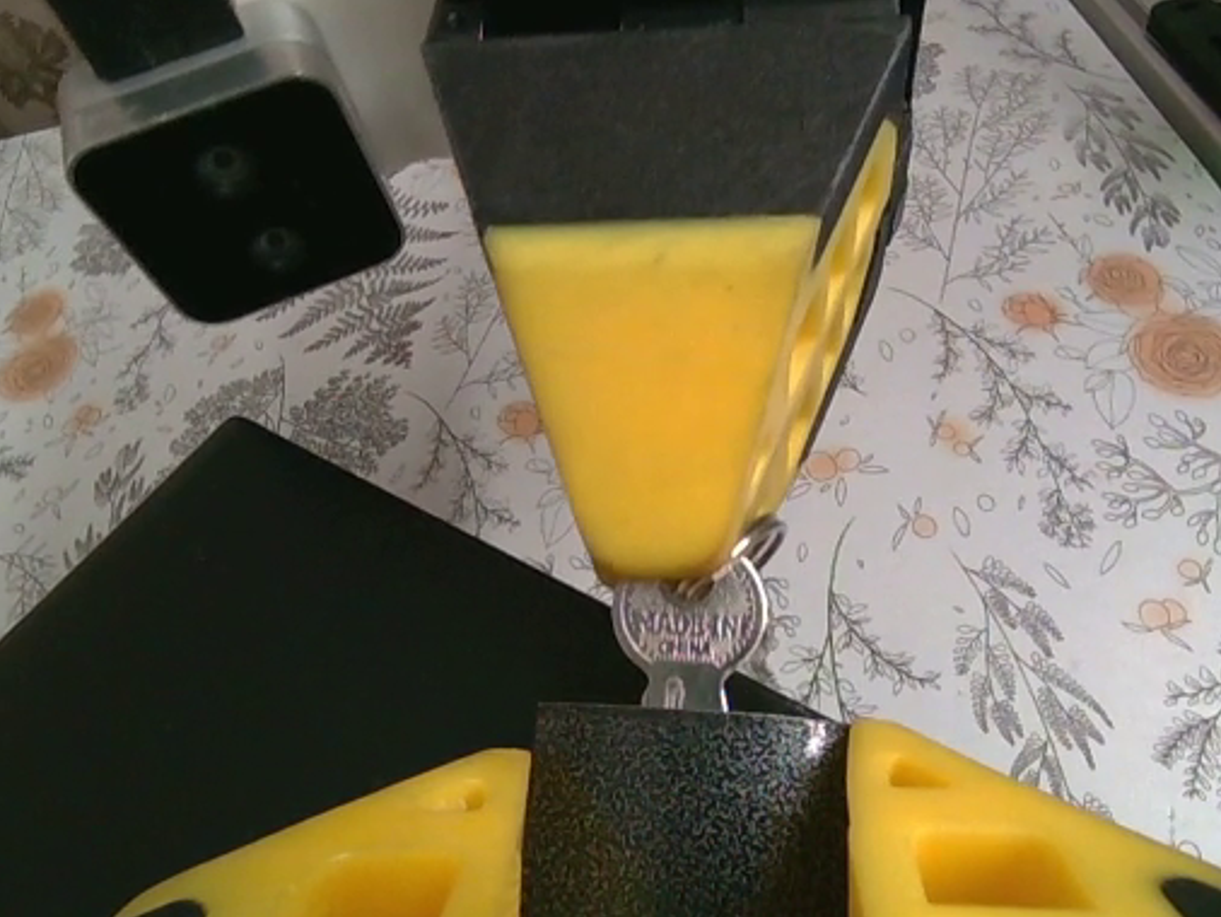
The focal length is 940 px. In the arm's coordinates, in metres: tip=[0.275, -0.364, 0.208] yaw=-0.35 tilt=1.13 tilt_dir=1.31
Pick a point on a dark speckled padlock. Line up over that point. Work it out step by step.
Dark speckled padlock: pixel (688, 860)
Spot straight below the gripper: (677, 784)
Offset right in the image ≈ 0.002 m
Offset up in the image ≈ -0.010 m
Image right, in the arm's axes = (cos(yaw), sin(yaw)) = (cos(-0.35), sin(-0.35)) = (0.939, -0.343)
Image up, in the arm's axes = (-sin(yaw), cos(yaw)) = (0.343, 0.939)
Move = offset right × image right + offset up × image up = 0.002 × (0.939, -0.343) + (-0.010) × (0.343, 0.939) = (-0.002, -0.010) m
New position = tip + move = (0.275, -0.364) + (-0.002, -0.010) = (0.273, -0.374) m
Length of the move = √((-0.002)² + (-0.010)²) = 0.010 m
Lined up before the move (within 0.02 m)? 0.010 < 0.02, so yes
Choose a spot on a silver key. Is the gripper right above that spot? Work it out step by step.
Silver key: pixel (688, 638)
Spot straight below the gripper: (677, 784)
Offset right in the image ≈ 0.002 m
Offset up in the image ≈ 0.015 m
Image right, in the arm's axes = (cos(yaw), sin(yaw)) = (cos(-0.35), sin(-0.35)) = (0.939, -0.343)
Image up, in the arm's axes = (-sin(yaw), cos(yaw)) = (0.343, 0.939)
Move = offset right × image right + offset up × image up = 0.002 × (0.939, -0.343) + 0.015 × (0.343, 0.939) = (0.007, 0.013) m
New position = tip + move = (0.275, -0.364) + (0.007, 0.013) = (0.282, -0.351) m
Length of the move = √(0.007² + 0.013²) = 0.015 m
Lined up (within 0.02 m)? 0.015 < 0.02, so yes
